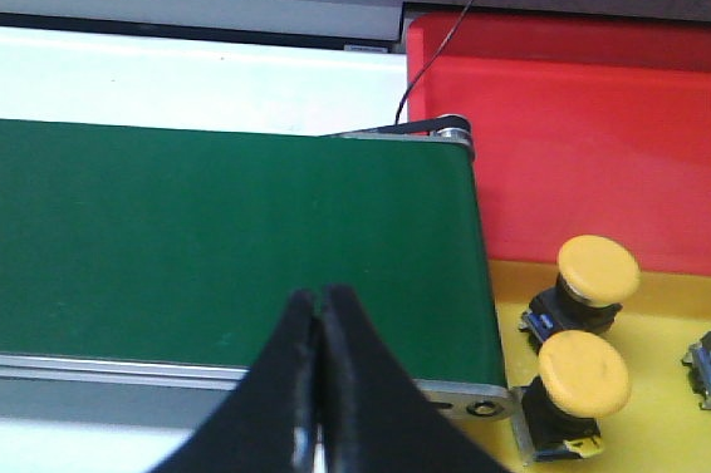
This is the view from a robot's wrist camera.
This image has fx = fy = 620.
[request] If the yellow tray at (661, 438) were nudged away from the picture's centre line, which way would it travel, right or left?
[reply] Right
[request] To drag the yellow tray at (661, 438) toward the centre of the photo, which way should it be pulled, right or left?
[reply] Left
